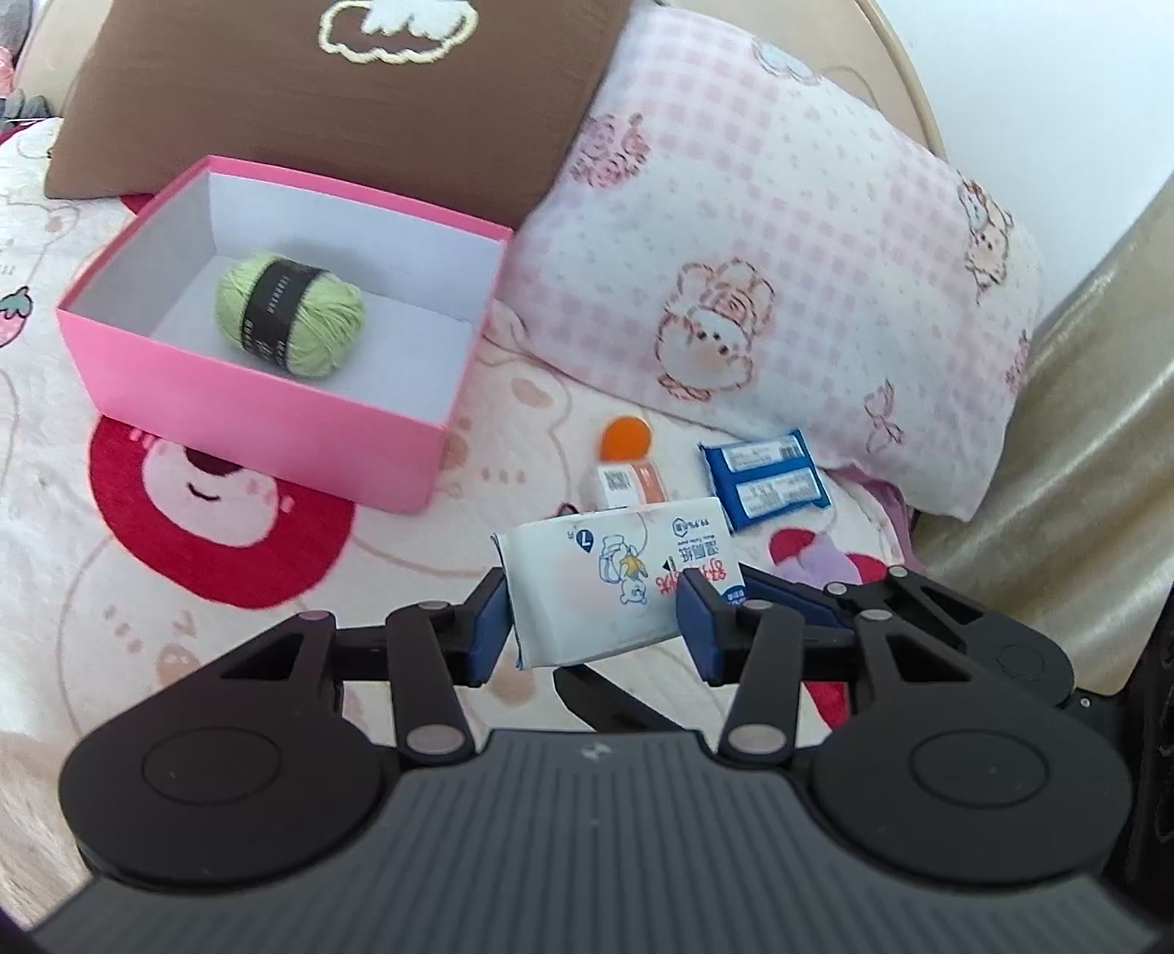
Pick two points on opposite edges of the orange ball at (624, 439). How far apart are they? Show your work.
Physical span ≈ 4.0 cm
Opposite edges: (602, 439), (651, 439)
Apparent span = 651 - 602 = 49 px
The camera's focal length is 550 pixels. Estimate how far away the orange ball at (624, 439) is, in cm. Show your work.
Depth = focal length · physical span / apparent span = 550 · 4.0 / 49 = 44.9 cm
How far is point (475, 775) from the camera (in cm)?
5.4
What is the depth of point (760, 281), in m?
0.469
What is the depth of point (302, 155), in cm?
40.5
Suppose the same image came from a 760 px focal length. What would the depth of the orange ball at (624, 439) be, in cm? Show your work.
Depth = focal length · physical span / apparent span = 760 · 4.0 / 49 = 62.0 cm
